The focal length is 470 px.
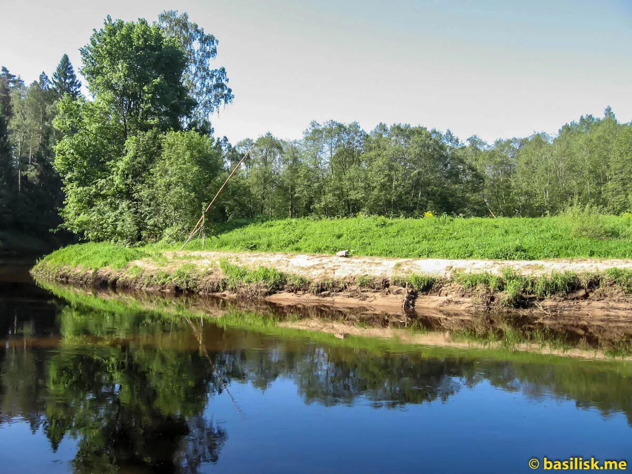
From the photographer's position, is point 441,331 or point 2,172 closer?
point 441,331

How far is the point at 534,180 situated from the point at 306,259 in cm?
3937

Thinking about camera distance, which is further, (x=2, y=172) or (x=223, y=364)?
(x=2, y=172)

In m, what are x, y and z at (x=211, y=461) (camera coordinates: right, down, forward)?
(-1.42, 3.04, 6.32)

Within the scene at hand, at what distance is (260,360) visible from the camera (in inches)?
433

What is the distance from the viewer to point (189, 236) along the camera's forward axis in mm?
24547

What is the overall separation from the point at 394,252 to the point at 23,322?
13944 mm

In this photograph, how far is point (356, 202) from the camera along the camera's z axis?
44.8 meters

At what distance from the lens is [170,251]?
81.1 feet

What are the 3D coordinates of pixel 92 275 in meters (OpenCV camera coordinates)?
(-11.98, 2.07, 25.02)

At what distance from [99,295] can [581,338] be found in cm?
1932

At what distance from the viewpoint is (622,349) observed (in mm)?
11969

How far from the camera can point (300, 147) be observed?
48.6m

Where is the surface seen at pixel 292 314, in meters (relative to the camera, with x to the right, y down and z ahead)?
(-0.85, 2.79, 16.86)

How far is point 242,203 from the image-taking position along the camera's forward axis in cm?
3853

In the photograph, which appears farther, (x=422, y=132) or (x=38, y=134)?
(x=38, y=134)

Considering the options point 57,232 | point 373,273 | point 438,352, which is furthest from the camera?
point 57,232

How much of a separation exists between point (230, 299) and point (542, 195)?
41193 millimetres

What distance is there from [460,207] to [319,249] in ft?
90.0

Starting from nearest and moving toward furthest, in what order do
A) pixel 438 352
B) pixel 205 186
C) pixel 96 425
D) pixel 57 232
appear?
pixel 96 425 → pixel 438 352 → pixel 205 186 → pixel 57 232

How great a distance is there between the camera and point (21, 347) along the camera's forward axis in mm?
11664

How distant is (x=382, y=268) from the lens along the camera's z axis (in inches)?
728

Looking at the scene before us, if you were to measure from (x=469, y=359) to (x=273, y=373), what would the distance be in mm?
4691
